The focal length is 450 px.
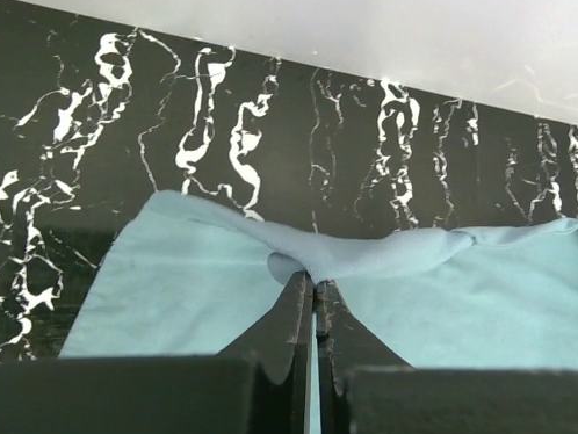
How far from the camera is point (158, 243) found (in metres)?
0.328

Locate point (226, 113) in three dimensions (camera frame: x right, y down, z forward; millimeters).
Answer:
(-48, -82, 365)

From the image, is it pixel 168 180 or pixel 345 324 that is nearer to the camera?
pixel 345 324

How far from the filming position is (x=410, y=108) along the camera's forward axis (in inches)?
16.10

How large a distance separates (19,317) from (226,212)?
150 millimetres

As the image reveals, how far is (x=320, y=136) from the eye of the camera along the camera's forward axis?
1.249ft

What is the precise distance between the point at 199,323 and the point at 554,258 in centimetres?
32.0

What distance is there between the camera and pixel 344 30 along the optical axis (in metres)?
0.348

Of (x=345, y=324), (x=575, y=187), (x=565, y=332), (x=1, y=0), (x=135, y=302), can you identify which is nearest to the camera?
(x=345, y=324)

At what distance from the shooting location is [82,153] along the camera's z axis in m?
0.332

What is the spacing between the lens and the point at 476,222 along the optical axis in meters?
0.400

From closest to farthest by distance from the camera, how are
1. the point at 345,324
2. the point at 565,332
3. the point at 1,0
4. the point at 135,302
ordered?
the point at 345,324 → the point at 135,302 → the point at 1,0 → the point at 565,332

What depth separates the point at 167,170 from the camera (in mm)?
343

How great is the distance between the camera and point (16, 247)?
0.308 m

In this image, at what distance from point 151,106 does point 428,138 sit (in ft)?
0.781

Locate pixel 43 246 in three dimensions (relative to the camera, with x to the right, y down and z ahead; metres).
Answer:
(-0.163, 0.020, 0.312)

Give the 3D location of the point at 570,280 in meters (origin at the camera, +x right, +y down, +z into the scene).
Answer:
(0.261, 0.059, 0.398)

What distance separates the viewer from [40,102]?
332mm

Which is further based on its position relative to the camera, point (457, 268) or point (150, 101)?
point (457, 268)

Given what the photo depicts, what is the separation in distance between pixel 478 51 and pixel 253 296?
0.262 m

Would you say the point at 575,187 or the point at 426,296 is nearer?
the point at 426,296

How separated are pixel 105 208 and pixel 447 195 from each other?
0.281 metres

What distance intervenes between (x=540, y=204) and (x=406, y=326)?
0.193 metres
